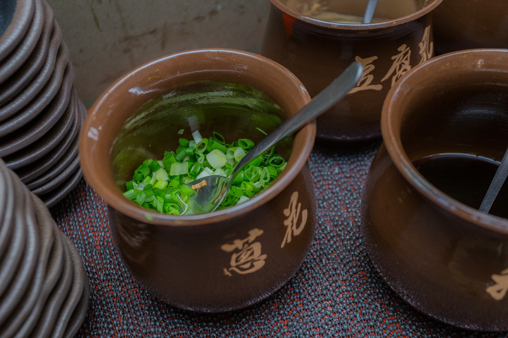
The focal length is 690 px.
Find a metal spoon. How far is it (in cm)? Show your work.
Pixel: (287, 127)
Edges: (180, 213), (361, 68)
Size in the image = sqrt((361 - 180)**2 + (213 - 68)**2) = 232 px
True size ~ 12.8 cm
Distance from the camera = focal length * true size / size in the image = 690 * 12.8 / 232 = 38.1 cm
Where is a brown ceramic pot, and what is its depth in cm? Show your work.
Pixel: (216, 237)
Edges: (158, 60), (246, 305)
Size in the image = sqrt((246 - 158)**2 + (305 - 60)**2) = 260 px
True size ~ 14.2 cm
Distance from the camera = focal length * true size / size in the image = 690 * 14.2 / 260 = 37.7 cm
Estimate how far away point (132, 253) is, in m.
0.376
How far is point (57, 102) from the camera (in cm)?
43.0
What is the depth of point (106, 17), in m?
0.531
